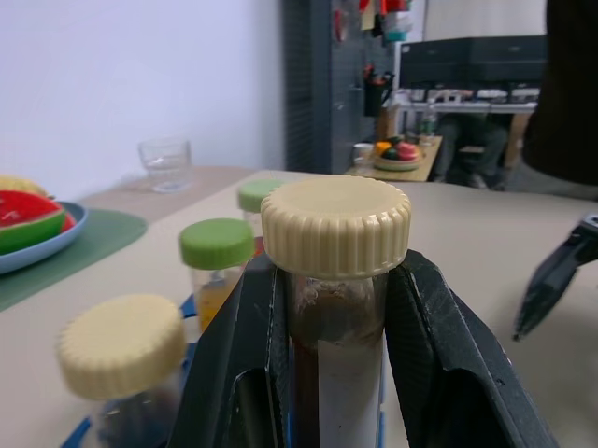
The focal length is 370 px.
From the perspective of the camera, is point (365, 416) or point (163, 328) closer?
point (365, 416)

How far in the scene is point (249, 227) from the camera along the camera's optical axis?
7.33 inches

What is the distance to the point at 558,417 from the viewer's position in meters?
0.209

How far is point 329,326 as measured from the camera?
3.12 inches

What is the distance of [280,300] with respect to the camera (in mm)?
79

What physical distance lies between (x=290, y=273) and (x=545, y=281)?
157 millimetres

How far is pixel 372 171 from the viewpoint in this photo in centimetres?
133.4

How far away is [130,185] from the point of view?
0.701 metres

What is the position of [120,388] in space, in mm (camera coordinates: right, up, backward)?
(-53, -48, -108)

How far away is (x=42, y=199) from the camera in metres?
0.433

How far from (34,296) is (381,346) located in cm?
38.2

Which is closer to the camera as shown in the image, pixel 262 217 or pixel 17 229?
pixel 262 217

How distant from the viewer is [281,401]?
0.063m

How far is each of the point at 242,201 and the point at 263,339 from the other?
173mm

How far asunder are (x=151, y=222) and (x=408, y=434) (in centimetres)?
50.9

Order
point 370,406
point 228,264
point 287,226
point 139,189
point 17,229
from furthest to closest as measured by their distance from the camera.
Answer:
1. point 139,189
2. point 17,229
3. point 228,264
4. point 370,406
5. point 287,226

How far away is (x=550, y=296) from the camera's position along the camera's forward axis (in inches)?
6.86

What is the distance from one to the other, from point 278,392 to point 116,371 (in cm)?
6.7

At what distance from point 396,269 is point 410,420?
30 mm

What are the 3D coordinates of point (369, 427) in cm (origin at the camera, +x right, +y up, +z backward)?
(1.8, -5.3, -9.5)

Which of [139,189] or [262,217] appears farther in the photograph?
[139,189]

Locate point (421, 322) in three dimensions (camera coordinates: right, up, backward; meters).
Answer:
(0.022, -0.017, -0.065)

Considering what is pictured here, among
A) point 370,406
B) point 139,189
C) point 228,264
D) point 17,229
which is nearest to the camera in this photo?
point 370,406
